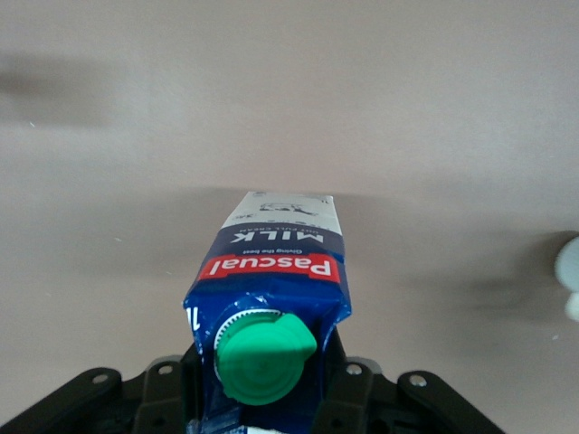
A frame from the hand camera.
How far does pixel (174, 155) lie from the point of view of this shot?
41.6 cm
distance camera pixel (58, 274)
44.7 cm
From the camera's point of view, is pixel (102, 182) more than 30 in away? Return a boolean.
False
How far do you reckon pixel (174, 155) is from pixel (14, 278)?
26.9 cm
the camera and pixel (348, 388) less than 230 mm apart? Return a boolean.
True
